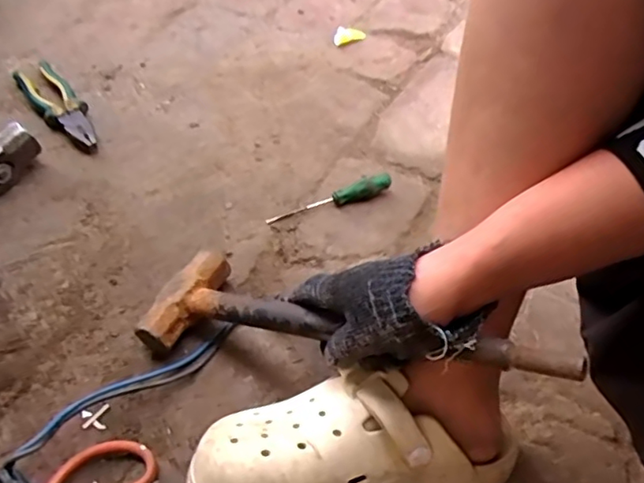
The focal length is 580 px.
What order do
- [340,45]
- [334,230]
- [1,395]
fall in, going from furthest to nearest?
[340,45], [334,230], [1,395]

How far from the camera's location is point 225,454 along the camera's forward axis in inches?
14.65

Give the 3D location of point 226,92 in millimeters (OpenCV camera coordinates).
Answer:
(-128, -199, 771)

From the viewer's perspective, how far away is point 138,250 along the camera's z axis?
0.60m

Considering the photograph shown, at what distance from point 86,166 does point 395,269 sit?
460 millimetres

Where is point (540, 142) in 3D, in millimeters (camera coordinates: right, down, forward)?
(131, -59, 348)

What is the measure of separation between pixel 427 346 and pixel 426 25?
2.216 ft

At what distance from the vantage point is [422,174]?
2.271 ft

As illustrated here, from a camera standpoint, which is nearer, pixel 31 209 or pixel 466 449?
pixel 466 449

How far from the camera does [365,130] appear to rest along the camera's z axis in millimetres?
732

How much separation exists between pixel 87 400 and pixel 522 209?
36.8 cm

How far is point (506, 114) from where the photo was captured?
0.35 m

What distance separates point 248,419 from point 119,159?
1.300ft

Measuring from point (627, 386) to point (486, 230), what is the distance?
18.6cm

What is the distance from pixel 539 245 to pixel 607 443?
0.842 feet

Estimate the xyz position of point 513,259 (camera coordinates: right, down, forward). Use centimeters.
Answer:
(11.1, 1.0, 33.7)

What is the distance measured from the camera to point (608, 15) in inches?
12.17

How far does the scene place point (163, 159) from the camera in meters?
0.69

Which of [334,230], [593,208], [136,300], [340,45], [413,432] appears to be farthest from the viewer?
[340,45]

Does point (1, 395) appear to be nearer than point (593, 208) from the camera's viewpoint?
No

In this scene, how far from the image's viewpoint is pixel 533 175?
35.6 centimetres

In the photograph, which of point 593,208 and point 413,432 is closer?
point 593,208

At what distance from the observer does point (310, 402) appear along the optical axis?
421mm
